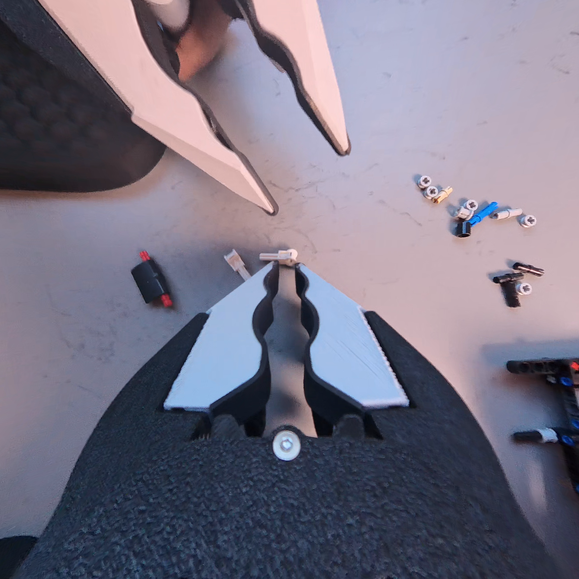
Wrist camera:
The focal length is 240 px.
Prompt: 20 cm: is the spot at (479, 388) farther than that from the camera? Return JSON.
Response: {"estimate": false}

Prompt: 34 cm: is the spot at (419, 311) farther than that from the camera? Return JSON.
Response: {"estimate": false}

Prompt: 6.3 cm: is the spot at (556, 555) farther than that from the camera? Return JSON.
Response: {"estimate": true}

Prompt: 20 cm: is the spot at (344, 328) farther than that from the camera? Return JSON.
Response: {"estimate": false}

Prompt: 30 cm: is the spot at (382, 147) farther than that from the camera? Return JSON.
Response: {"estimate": false}

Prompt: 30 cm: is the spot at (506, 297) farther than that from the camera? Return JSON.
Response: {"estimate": false}

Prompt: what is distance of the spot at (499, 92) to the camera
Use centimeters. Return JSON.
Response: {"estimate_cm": 17.2}

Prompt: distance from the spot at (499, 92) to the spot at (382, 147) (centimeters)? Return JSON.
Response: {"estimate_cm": 9.4}

